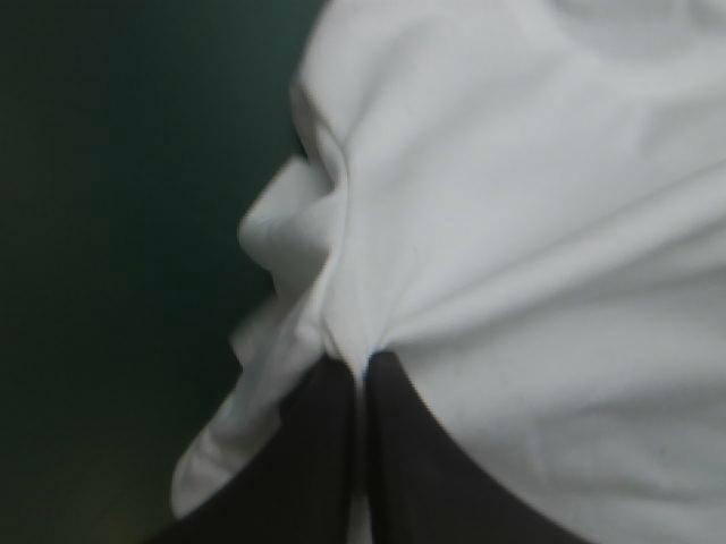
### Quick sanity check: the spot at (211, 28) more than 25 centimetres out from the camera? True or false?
True.

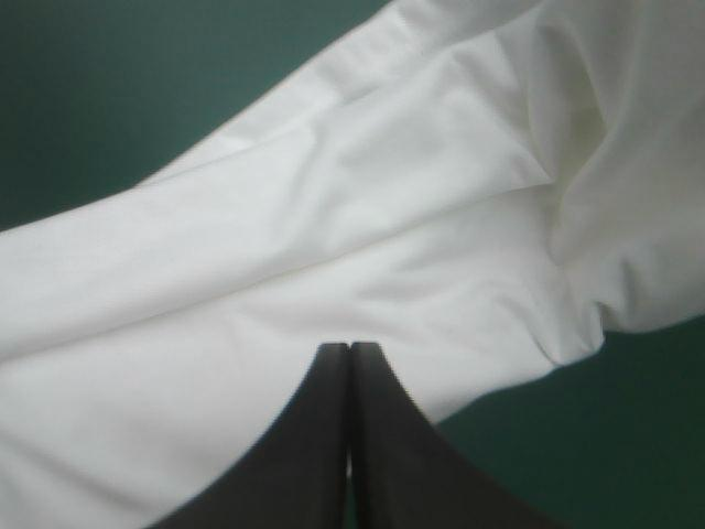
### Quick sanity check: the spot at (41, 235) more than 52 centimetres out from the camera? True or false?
False.

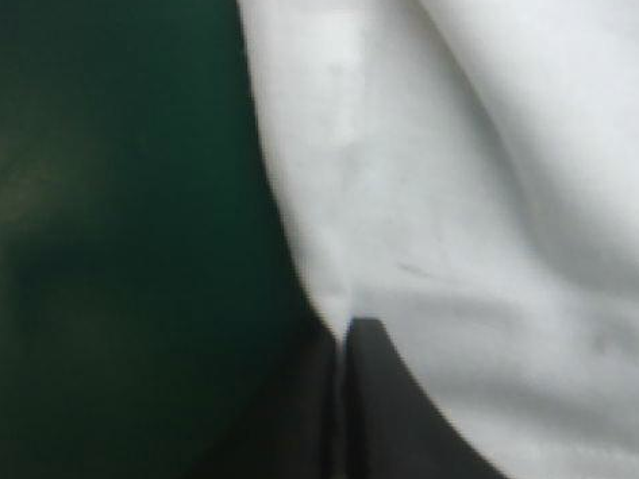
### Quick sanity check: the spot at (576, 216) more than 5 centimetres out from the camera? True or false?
True.

